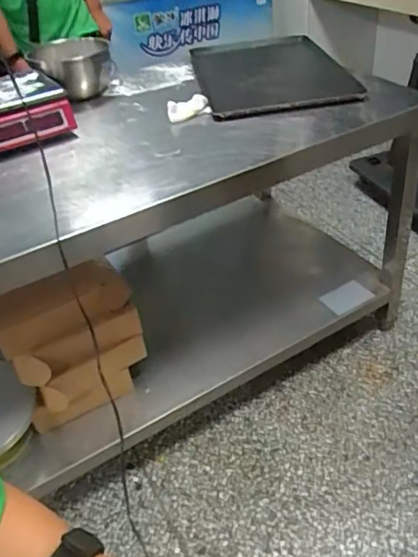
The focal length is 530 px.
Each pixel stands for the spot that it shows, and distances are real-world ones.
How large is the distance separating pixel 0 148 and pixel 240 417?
0.955 metres

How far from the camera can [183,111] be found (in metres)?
1.315

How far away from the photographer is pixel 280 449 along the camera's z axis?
1.438 meters

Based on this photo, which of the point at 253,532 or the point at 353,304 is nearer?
the point at 253,532

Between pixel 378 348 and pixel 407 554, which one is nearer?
pixel 407 554

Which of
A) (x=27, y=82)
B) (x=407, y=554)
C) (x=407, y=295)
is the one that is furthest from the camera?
(x=407, y=295)

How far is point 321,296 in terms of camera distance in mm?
1576

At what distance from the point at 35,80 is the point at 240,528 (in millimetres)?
1227

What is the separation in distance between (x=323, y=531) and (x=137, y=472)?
0.498 m

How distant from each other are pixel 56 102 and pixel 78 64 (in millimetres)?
248

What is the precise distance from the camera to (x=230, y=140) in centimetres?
119.2

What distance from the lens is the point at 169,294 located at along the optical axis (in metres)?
1.911

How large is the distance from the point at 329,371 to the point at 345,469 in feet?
1.071

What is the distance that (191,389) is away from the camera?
4.632ft

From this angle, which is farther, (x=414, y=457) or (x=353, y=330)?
(x=353, y=330)

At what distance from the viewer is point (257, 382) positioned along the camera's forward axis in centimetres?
163.5

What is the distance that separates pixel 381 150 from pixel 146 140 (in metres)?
1.481

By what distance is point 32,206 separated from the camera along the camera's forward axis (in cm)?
116.3

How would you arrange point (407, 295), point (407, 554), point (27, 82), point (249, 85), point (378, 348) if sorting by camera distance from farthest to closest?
point (407, 295)
point (378, 348)
point (249, 85)
point (27, 82)
point (407, 554)

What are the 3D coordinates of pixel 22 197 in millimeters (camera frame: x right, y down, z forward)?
(-411, -179, 1180)

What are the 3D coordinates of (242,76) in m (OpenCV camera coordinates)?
(0.097, -0.572, 1.463)

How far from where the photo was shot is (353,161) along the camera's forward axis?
2447 millimetres

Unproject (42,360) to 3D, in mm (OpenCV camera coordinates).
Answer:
(-378, 185, 1229)
